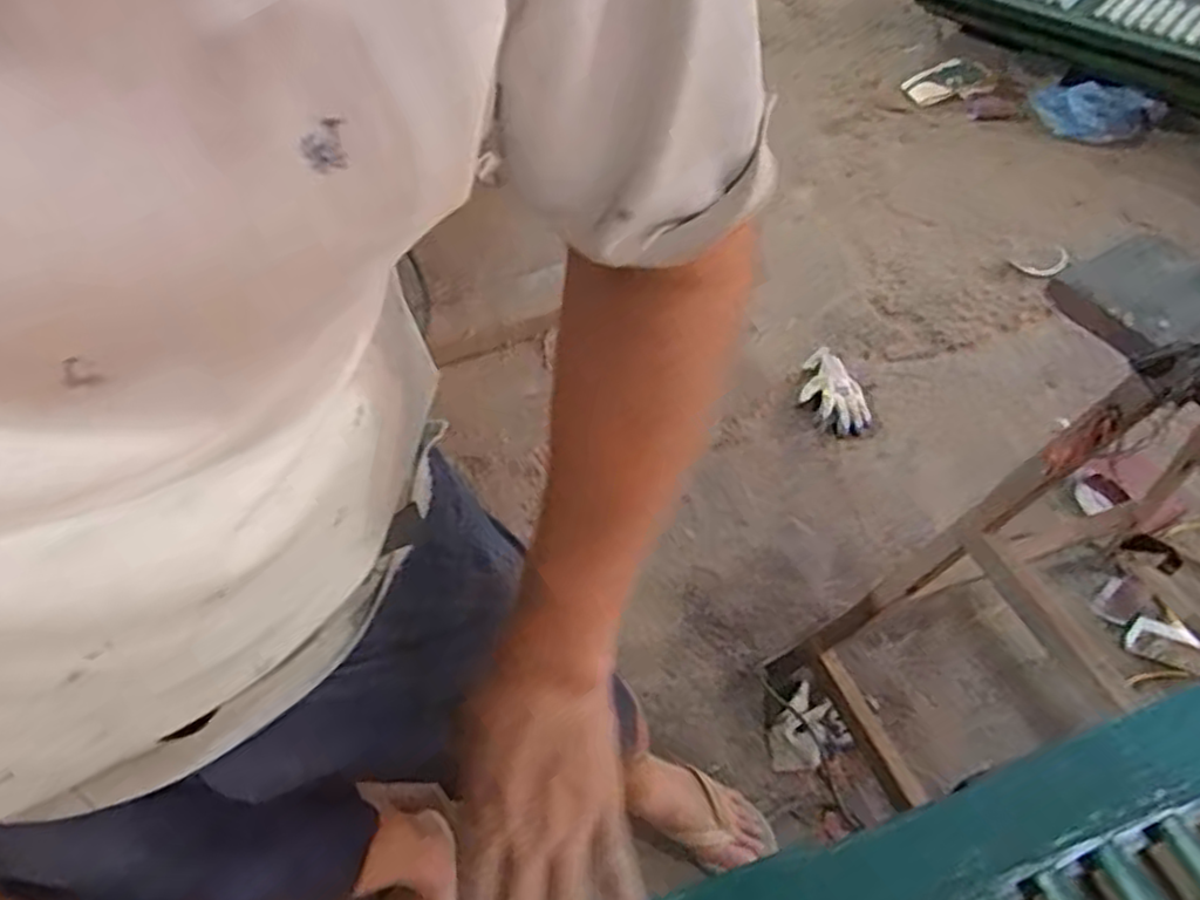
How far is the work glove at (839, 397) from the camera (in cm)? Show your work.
Endpoints: (803, 363), (864, 432)
Physical size ≈ 19.2 cm
Apparent size = √((864 − 803)² + (432 − 363)²) = 92 px
Focal length ≈ 800 px
Distance = focal length × physical size ÷ apparent size = 800 × 19.2 ÷ 92 = 167.0 cm
